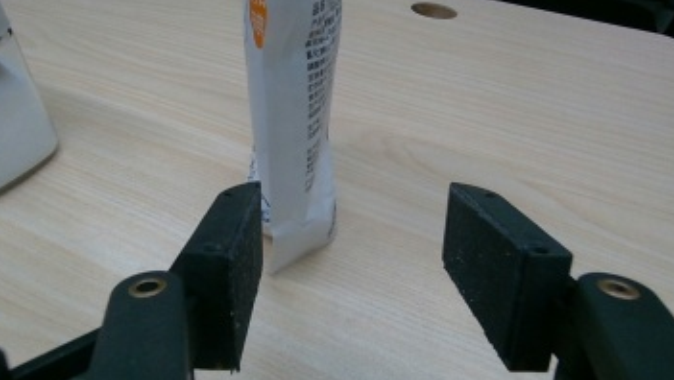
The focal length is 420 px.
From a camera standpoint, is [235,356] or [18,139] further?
[18,139]

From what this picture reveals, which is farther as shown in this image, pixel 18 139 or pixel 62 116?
pixel 62 116

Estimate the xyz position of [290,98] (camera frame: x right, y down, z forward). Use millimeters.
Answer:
(-13, -25, 114)

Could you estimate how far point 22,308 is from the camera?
15.4 cm

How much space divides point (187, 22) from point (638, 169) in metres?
0.362

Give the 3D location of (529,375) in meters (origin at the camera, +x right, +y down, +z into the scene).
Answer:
(0.071, 0.069, 0.159)

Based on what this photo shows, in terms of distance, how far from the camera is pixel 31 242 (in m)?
0.176

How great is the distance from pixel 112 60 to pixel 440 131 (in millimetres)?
243

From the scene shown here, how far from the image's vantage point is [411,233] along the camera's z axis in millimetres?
205

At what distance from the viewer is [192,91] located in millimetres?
281

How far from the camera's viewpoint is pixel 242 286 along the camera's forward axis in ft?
0.254

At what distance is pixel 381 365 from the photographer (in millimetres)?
155

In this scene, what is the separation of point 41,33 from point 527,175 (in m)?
0.377

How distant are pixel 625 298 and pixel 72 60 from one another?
35.0cm

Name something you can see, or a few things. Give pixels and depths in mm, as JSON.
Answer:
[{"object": "upright white pouch", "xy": [294, 102], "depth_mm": 116}]

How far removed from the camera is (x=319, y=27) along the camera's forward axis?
0.352ft

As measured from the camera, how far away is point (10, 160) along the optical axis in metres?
0.193

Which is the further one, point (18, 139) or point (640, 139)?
point (640, 139)
